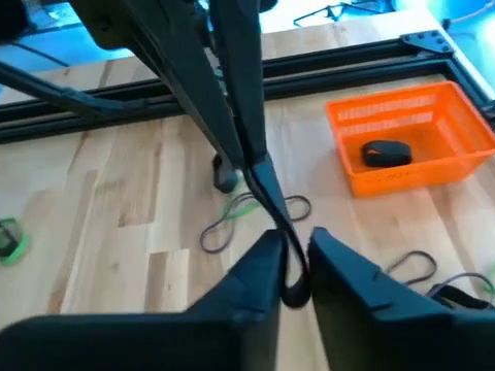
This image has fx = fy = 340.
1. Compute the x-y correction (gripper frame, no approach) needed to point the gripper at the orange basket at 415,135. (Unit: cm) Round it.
You'd move 17 cm to the right and 3 cm down.
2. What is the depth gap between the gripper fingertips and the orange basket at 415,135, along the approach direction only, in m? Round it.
0.31 m along the approach axis.
